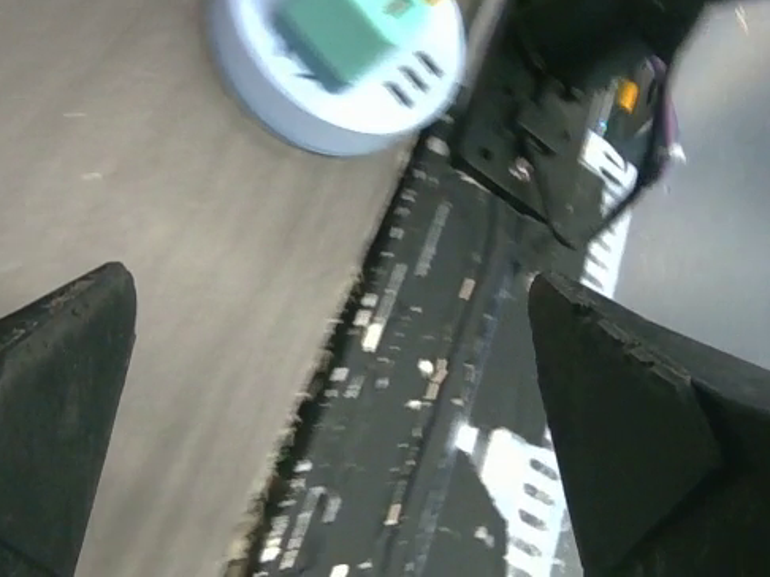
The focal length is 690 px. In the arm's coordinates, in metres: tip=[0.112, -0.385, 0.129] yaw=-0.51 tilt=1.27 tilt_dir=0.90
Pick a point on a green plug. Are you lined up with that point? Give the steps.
Green plug: at (350, 8)
Spot straight below the gripper: (188, 349)
Error right in the image ≈ 0.024 m
Error up in the image ≈ 0.103 m
Image right, in the arm's axes = (cos(yaw), sin(yaw)) = (cos(-0.51), sin(-0.51)) = (0.873, -0.488)
Image up, in the arm's axes = (-sin(yaw), cos(yaw)) = (0.488, 0.873)
Move = error right × image right + error up × image up = 0.024 × (0.873, -0.488) + 0.103 × (0.488, 0.873) = (0.071, 0.078) m
Target = tip + move = (0.112, -0.385) + (0.071, 0.078) = (0.183, -0.307) m
Length of the move = √(0.071² + 0.078²) = 0.105 m
Lined up (within 0.02 m)? 0.105 ≥ 0.02, so no
